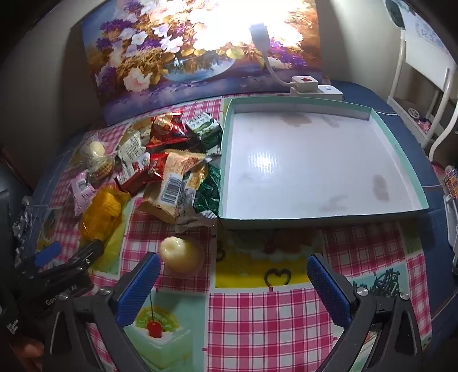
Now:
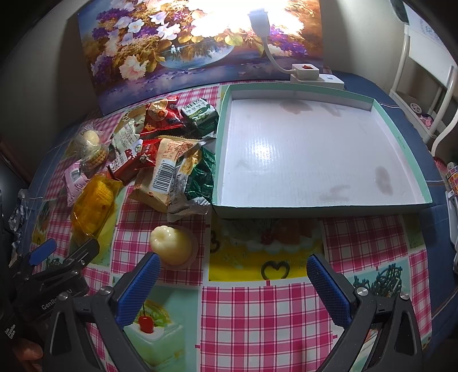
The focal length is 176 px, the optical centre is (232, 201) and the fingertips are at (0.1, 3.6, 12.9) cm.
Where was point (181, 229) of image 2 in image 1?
[189, 240]
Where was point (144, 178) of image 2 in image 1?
[152, 191]
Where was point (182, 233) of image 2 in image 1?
[190, 244]
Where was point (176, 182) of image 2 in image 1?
[183, 195]
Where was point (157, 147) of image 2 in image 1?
[165, 161]
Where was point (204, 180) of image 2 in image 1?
[211, 194]
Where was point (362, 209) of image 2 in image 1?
[359, 218]
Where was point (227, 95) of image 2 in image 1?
[230, 110]
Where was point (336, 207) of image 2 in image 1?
[334, 218]
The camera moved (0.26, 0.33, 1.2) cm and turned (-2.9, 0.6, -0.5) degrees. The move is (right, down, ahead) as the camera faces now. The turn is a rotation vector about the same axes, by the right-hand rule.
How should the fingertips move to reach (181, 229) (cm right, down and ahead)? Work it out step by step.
Match in image 1: (189, 240)
Lens distortion: small
Without the rotation = (189, 240) rotated by (2.9, -0.6, 0.5) degrees = (187, 230)
Shift in x = 187 - 181 = 6 px, too small to triangulate
Depth: about 16.2 cm
Right of the camera: about -4.9 cm
Down from the camera: about 2.7 cm
From the fingertips = (right, down, depth) - fingertips = (-4.9, 2.7, 16.2) - (0.1, 3.6, 12.9) = (-5.0, -0.9, 3.3) cm
Between the fingers? no
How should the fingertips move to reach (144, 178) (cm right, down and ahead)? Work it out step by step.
Match in image 1: (152, 191)
Lens distortion: small
Without the rotation = (152, 191) rotated by (2.9, -0.6, 0.5) degrees = (150, 181)
Shift in x = 150 - 144 = 6 px, too small to triangulate
Depth: about 18.1 cm
Right of the camera: about -10.0 cm
Down from the camera: about -2.6 cm
From the fingertips = (right, down, depth) - fingertips = (-10.0, -2.6, 18.1) - (0.1, 3.6, 12.9) = (-10.1, -6.2, 5.2) cm
Between the fingers? no
